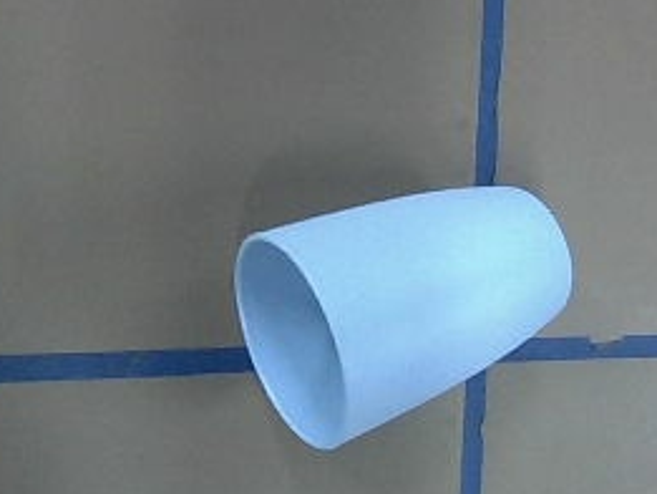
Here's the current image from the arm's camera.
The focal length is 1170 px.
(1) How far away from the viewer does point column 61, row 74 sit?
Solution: 16.0 inches
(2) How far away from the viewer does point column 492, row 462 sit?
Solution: 18.8 inches
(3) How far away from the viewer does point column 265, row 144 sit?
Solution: 17.5 inches
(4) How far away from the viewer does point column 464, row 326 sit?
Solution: 15.4 inches
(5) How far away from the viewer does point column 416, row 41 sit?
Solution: 18.6 inches
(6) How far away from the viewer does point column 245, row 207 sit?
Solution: 17.3 inches
